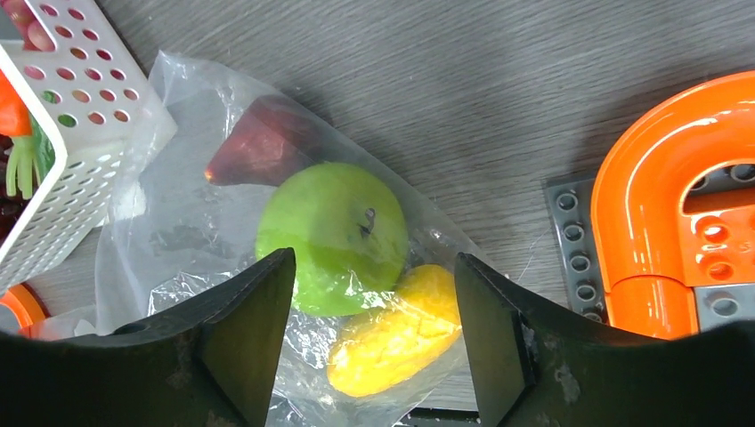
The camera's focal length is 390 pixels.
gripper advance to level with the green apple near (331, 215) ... 3.1 centimeters.
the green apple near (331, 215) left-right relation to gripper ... Left.
